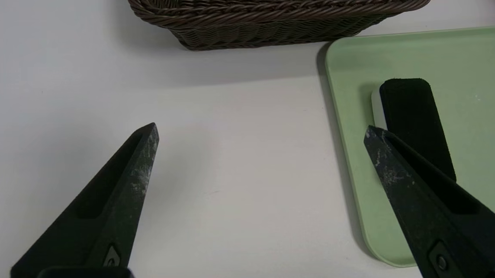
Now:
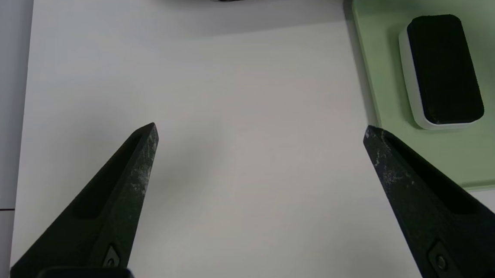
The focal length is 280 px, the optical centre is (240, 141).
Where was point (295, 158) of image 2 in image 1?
[267, 223]
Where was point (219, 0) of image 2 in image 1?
[188, 49]
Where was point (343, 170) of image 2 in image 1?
[317, 237]
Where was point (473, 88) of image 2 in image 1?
[444, 153]
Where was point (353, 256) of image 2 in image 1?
out of view
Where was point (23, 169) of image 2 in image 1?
out of view
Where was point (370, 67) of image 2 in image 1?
[343, 126]
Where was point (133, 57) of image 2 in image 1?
[93, 107]
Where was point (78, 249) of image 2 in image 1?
on the gripper
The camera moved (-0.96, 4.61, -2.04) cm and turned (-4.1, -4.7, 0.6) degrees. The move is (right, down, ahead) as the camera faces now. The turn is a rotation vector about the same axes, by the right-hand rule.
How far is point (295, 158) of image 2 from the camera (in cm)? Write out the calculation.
In image 1: (267, 223)
Lens distortion: small
Without the rotation = (267, 223) rotated by (4.1, 4.7, -0.6) degrees = (290, 202)
Shift in y = 202 - 158 = 44 px
Pixels from centre = 202 - 141 = 61 px
Depth = (focal length * move down - pixels from centre * move ahead) / shift = (280 * 4.61 - 61 * (-2.04)) / 44 = (1290.8 - (-124.44)) / 44 = 1415.24 / 44 = 32.2 cm
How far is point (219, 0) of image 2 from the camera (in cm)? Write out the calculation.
In image 1: (188, 49)
Lens distortion: small
Without the rotation = (188, 49) rotated by (4.1, 4.7, -0.6) degrees = (209, 28)
Shift in y = 28 - 0 = 28 px
Pixels from centre = 28 - 141 = -113 px
Depth = (focal length * move down - pixels from centre * move ahead) / shift = (280 * 4.61 - (-113) * (-2.04)) / 28 = (1290.8 - 230.52) / 28 = 1060.28 / 28 = 37.9 cm
